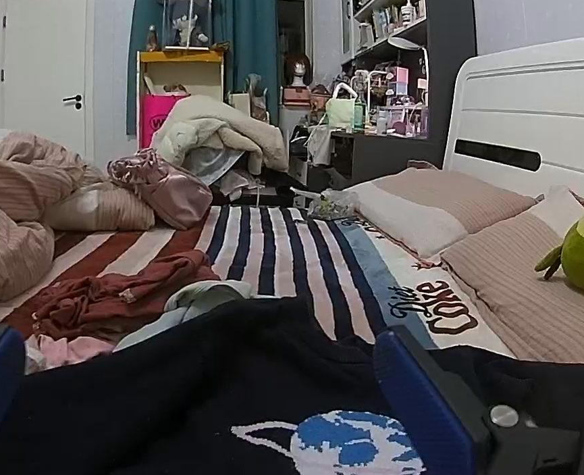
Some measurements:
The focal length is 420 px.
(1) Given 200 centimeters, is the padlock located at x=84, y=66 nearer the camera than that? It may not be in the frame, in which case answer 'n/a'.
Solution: n/a
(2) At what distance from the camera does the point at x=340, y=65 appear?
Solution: 307 centimeters.
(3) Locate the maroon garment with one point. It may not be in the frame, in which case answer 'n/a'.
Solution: x=108, y=298
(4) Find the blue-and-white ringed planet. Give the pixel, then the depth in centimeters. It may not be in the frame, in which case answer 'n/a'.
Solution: x=344, y=447, 40 centimeters
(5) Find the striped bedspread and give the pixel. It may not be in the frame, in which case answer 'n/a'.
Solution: x=270, y=251
